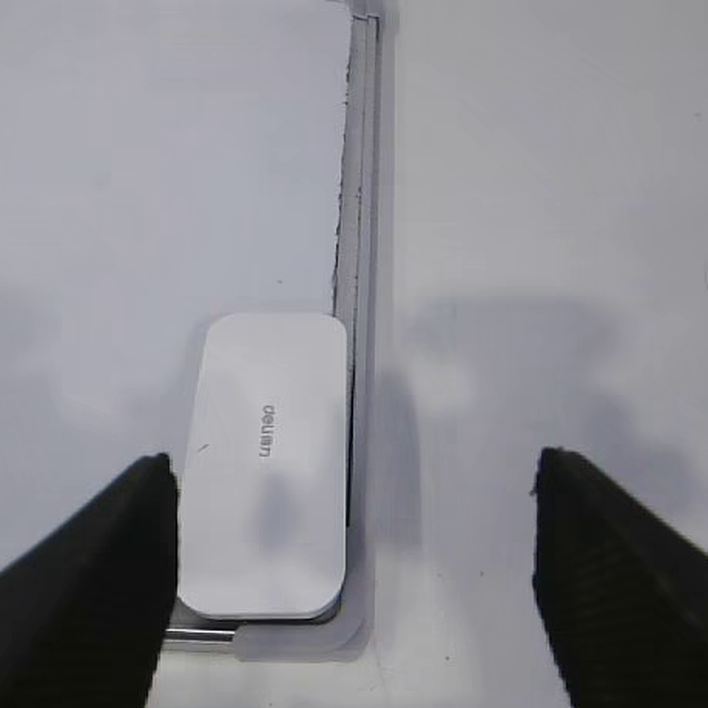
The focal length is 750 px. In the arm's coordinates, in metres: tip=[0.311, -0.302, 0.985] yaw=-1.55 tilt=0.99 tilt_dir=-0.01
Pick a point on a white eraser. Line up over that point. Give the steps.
White eraser: pixel (267, 465)
Where the gripper would land: (320, 687)
Gap right in the picture ≈ -0.023 m
Gap up in the picture ≈ 0.071 m
Picture right, in the arm's axes = (cos(yaw), sin(yaw)) = (cos(-1.55), sin(-1.55)) = (0.021, -1.000)
Picture up, in the arm's axes = (-sin(yaw), cos(yaw)) = (1.000, 0.021)
Move = gap right × picture right + gap up × picture up = -0.023 × (0.021, -1.000) + 0.071 × (1.000, 0.021) = (0.071, 0.024) m
Goal = tip + move = (0.311, -0.302) + (0.071, 0.024) = (0.382, -0.278) m
Distance to move = √(0.071² + 0.024²) = 0.075 m
Lined up before moving (within 0.02 m)? 0.075 ≥ 0.02, so no
